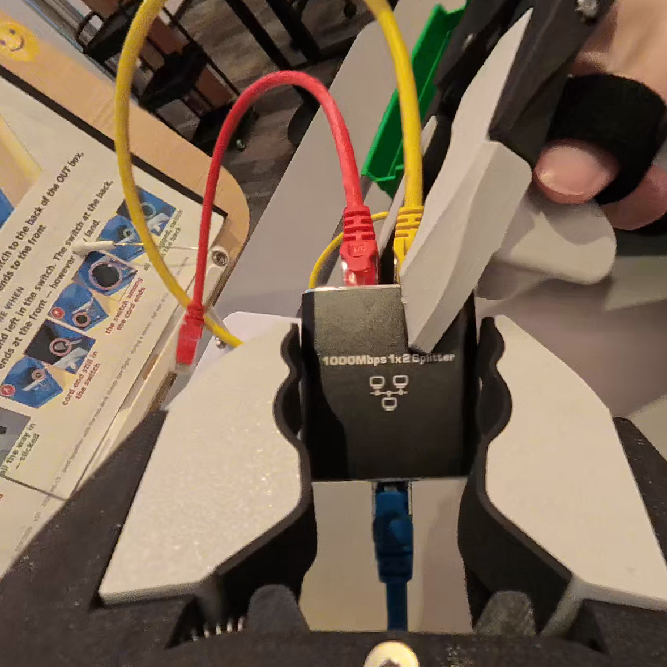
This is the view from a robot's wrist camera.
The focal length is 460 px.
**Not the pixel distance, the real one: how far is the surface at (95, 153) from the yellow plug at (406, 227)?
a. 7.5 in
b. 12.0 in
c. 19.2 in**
b

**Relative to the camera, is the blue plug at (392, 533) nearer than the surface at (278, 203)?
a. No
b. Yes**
b

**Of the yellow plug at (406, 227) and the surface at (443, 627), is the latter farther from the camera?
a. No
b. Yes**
b

